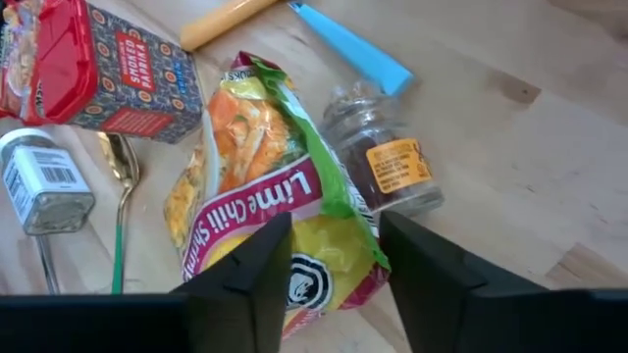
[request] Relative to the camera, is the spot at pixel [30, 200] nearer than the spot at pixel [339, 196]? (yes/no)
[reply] No
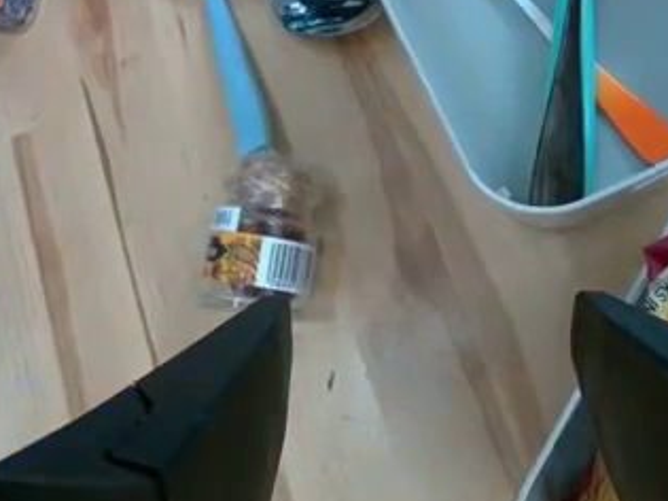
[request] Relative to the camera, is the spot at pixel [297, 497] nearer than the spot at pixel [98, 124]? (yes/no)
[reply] Yes
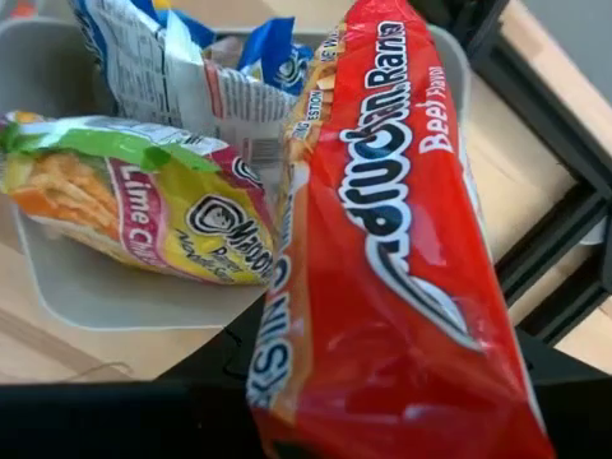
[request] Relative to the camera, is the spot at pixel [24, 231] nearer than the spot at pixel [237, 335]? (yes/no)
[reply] No
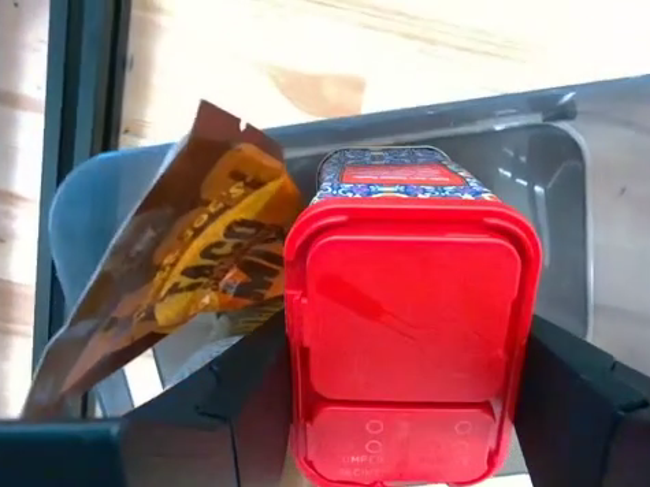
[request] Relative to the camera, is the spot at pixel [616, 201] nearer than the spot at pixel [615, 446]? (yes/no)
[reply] No
